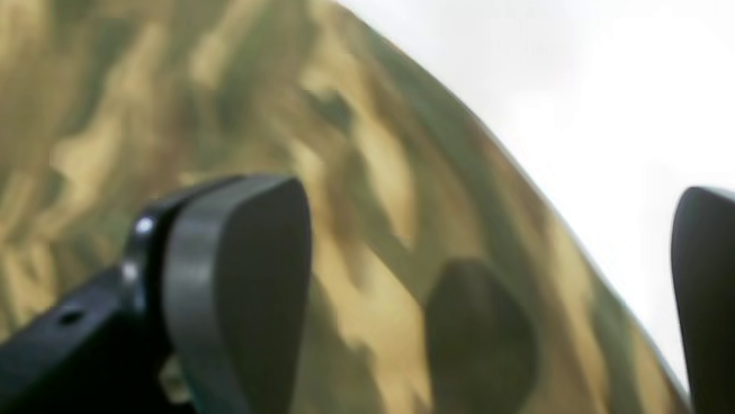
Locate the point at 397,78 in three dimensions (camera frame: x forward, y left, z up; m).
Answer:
(0.182, -0.010, 0.036)

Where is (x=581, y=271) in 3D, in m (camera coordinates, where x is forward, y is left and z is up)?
(0.146, -0.053, -0.016)

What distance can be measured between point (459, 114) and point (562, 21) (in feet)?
0.12

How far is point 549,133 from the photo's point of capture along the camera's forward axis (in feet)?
0.53

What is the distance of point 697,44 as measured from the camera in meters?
0.14

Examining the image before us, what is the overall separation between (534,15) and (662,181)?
5.8cm

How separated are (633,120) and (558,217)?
1.20 inches

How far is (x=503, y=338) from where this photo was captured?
152 mm

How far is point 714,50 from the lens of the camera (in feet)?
0.46

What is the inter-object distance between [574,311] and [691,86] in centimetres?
6.2

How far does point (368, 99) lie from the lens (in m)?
0.18

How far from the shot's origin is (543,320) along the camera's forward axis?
0.485ft

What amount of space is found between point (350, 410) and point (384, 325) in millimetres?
25

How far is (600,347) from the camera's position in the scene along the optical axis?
0.459 ft

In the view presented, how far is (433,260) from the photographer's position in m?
0.16

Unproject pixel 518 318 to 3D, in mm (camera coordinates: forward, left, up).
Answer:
(151, -38, -28)

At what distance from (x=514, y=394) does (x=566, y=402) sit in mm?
13

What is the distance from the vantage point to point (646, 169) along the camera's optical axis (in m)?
0.14
